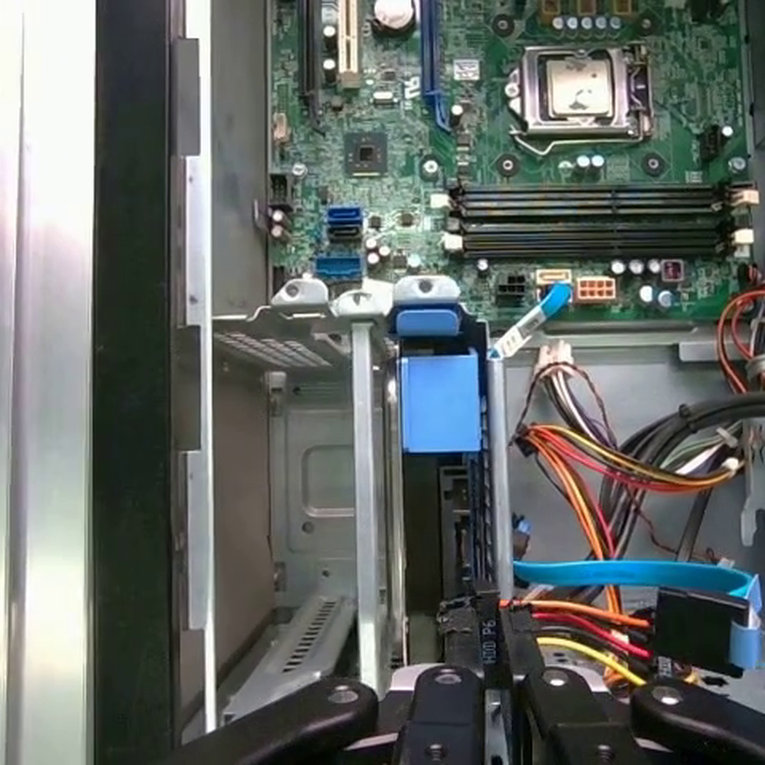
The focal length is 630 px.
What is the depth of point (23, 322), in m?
0.33
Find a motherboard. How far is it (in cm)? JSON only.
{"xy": [510, 147], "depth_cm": 32.6}
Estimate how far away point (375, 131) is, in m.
0.32
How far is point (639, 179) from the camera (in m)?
0.33
